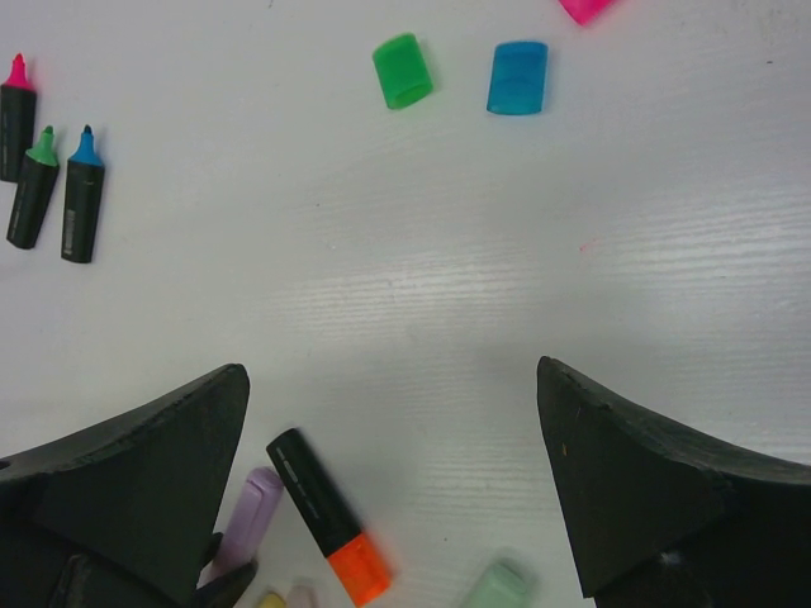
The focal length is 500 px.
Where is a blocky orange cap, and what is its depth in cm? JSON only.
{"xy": [359, 566], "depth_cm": 27.3}
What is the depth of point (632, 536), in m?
0.086
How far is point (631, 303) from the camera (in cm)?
23.2
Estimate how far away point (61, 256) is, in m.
0.384
